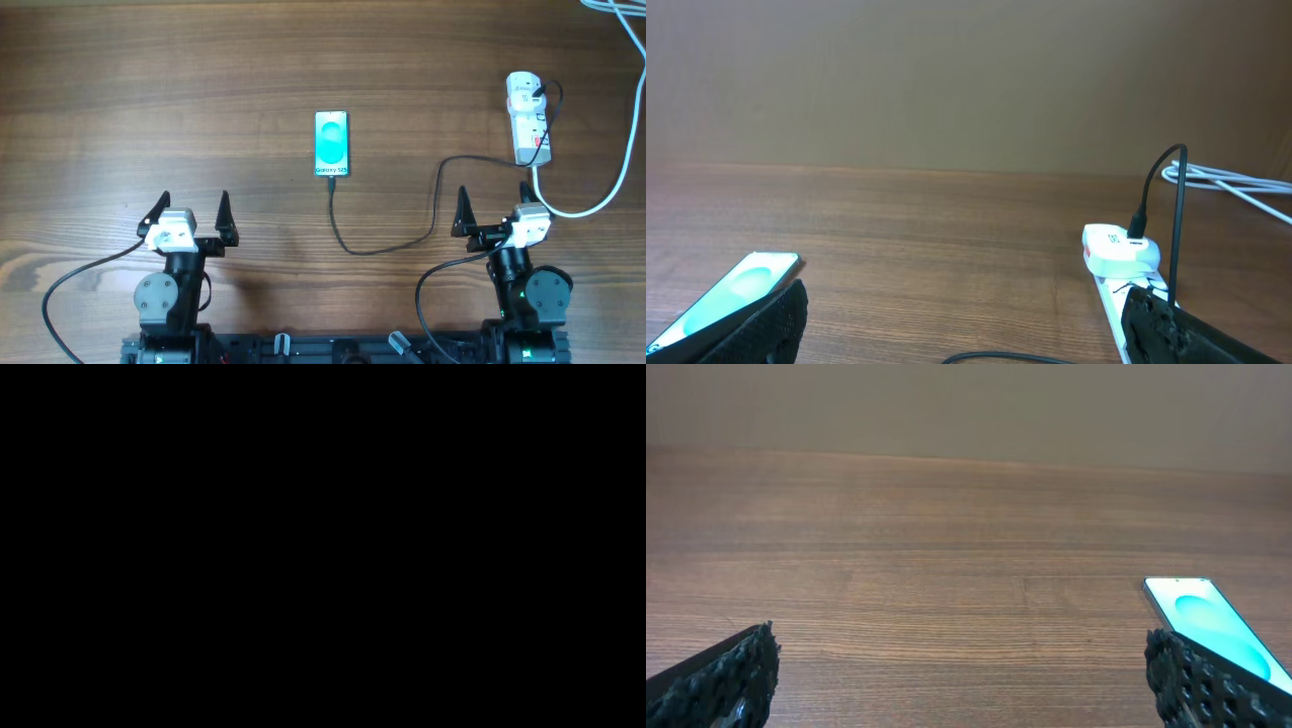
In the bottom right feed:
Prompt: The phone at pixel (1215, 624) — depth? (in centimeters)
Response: 34.0

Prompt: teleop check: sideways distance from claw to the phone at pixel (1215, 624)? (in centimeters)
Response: right: 21.2

